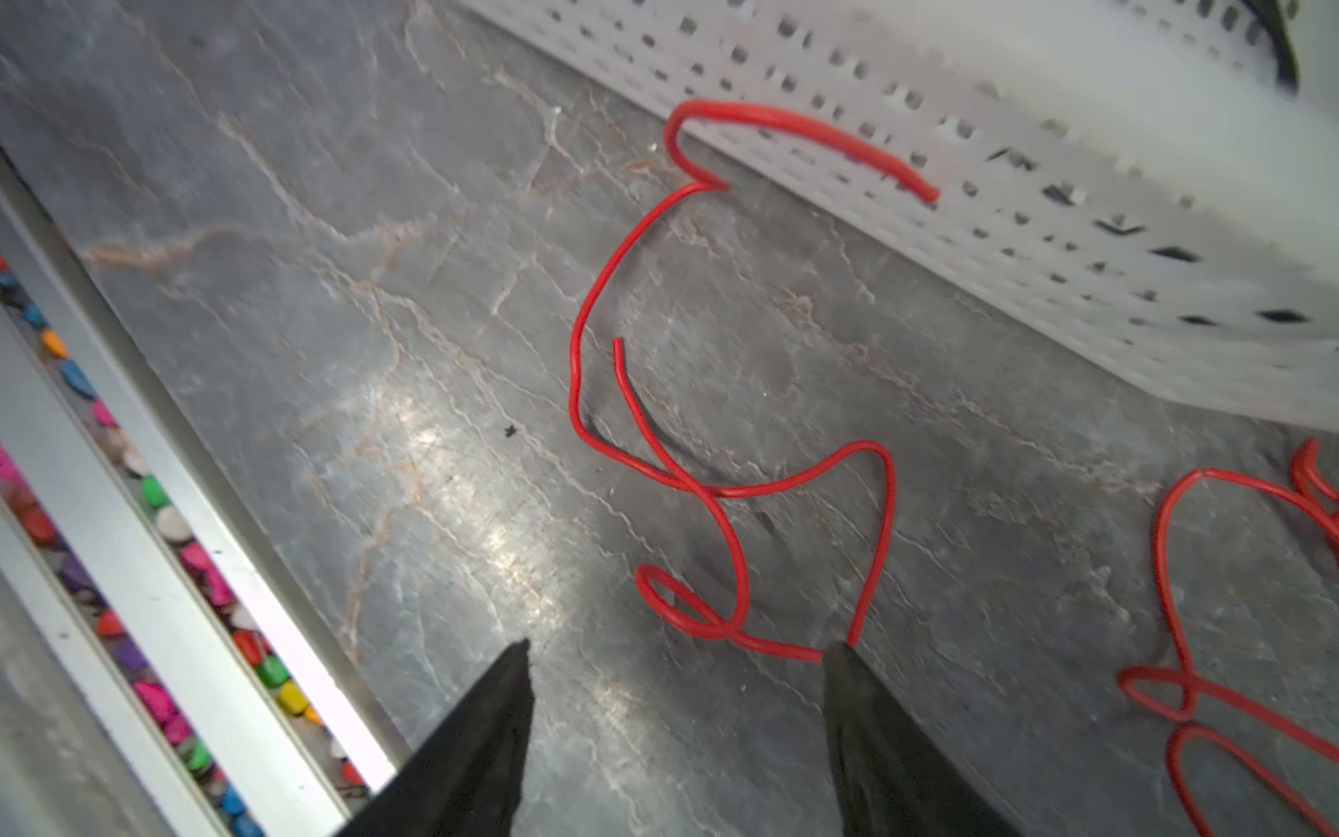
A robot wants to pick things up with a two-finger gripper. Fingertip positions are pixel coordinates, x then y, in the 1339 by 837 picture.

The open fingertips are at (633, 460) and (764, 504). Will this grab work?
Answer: No

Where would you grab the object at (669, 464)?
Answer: [[680, 529], [716, 437]]

